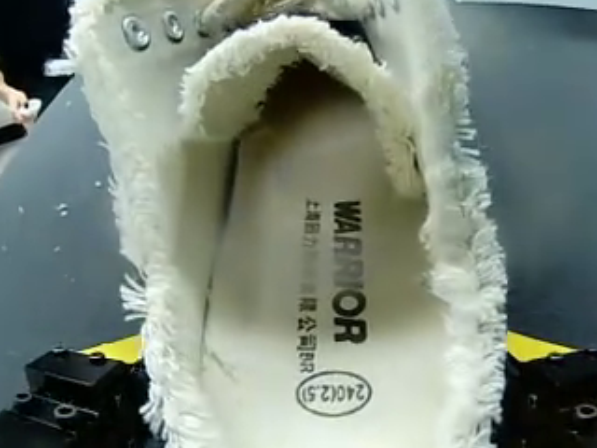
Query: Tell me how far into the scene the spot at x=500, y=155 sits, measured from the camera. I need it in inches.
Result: About 6.4 in.
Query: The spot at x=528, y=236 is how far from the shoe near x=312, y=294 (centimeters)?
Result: It comes to 9.0 cm.
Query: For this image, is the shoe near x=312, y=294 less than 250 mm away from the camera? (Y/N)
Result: Y
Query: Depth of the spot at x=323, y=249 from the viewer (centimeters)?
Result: Depth: 10.7 cm.
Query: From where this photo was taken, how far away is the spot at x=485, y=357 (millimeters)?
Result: About 64 mm from the camera.
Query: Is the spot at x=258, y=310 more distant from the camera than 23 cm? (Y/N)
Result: N
